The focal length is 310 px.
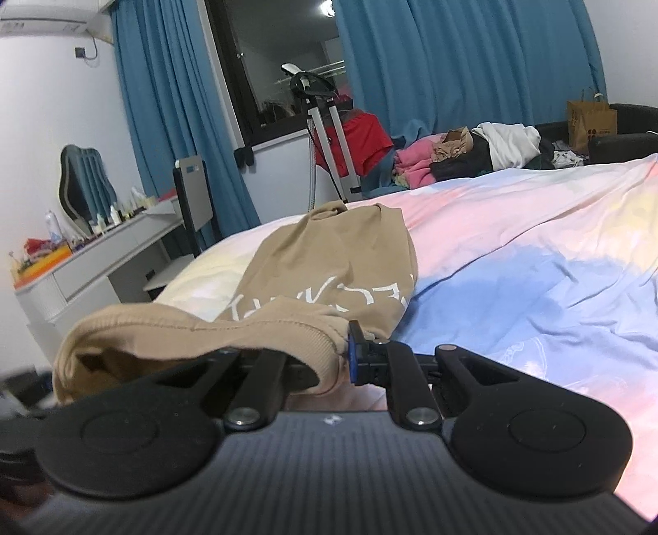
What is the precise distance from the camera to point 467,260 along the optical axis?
1.248 ft

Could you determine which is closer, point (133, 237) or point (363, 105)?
point (133, 237)

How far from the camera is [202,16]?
4.630 ft

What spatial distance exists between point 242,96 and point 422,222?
1772 mm

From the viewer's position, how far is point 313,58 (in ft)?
5.272

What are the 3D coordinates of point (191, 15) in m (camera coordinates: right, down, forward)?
(-0.919, -1.523, 1.329)

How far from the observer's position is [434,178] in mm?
1278

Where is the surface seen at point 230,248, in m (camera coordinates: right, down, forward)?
(-0.230, -0.014, 0.646)

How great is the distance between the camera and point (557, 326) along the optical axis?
0.753 feet

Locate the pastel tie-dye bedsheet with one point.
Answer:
[535, 268]

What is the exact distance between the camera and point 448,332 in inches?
11.23

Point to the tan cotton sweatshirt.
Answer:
(329, 264)

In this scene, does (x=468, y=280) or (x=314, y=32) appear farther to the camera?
(x=314, y=32)

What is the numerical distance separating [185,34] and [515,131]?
6.370 feet

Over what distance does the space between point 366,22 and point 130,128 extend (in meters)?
1.670

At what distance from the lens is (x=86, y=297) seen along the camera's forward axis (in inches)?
35.94

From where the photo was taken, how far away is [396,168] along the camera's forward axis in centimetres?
142.7

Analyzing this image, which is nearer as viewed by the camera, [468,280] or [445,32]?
[468,280]

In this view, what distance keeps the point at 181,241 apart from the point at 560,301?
2.081 meters
